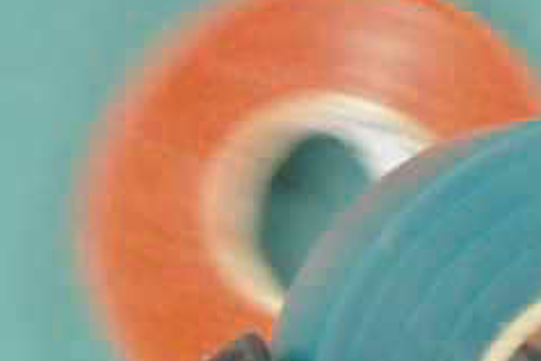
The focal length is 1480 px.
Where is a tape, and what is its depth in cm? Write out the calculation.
Pixel: (377, 65)
Opposite edges: (91, 289), (447, 2)
Size in the image = sqrt((447 - 91)^2 + (289 - 2)^2) = 457 px
Physical size ≈ 7.1 cm
Distance from the camera = focal length * physical size / size in the image = 1480 * 7.1 / 457 = 23.0 cm
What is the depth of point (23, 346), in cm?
23.9
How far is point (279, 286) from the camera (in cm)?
24.4
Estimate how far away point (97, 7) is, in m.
0.244
